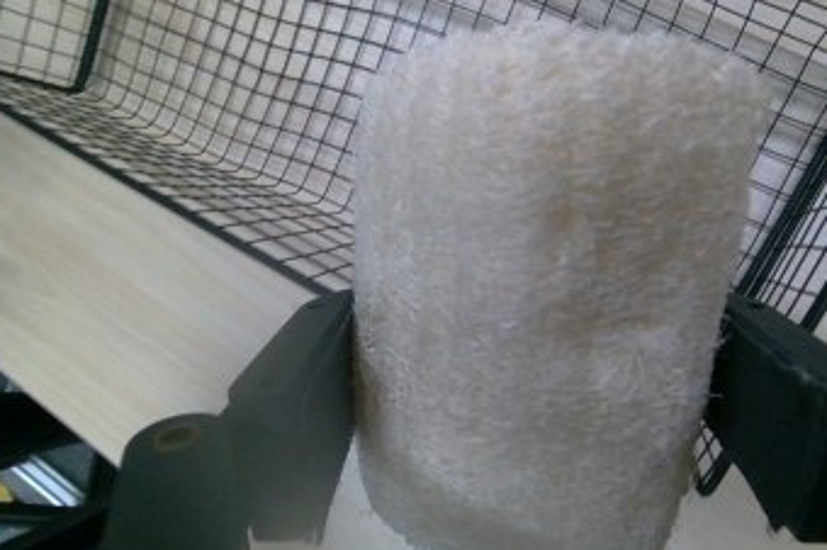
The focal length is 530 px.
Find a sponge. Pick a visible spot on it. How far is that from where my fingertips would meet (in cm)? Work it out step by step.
Where the fingertips would meet: at (522, 322), depth ≈ 11.2 cm
Sponge: at (558, 137), depth ≈ 5.9 cm
Ahead = object depth - fingertip depth = 5.9 - 11.2 = -5.3 cm
Right of the fingertips ≈ 0.0 cm
Down from the fingertips ≈ -2.4 cm
Straight-line distance = sqrt(ahead^2 + right^2 + down^2) = sqrt((-5.3)^2 + 0.0^2 + (-2.4)^2) = 5.8 cm
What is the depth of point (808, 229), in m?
0.196
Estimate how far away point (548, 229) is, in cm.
6.3
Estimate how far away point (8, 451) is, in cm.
48.6
